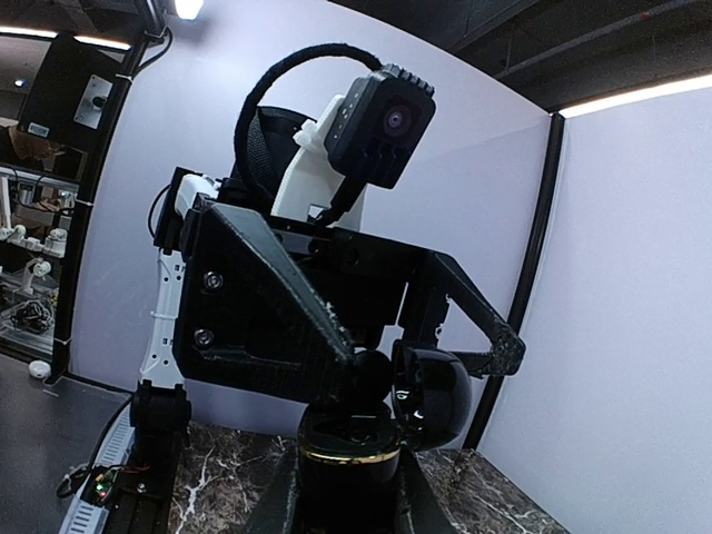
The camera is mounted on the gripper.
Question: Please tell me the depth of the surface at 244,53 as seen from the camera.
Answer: 67 cm

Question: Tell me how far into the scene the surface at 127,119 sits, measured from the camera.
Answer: 62 cm

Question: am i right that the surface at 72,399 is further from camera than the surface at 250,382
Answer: Yep

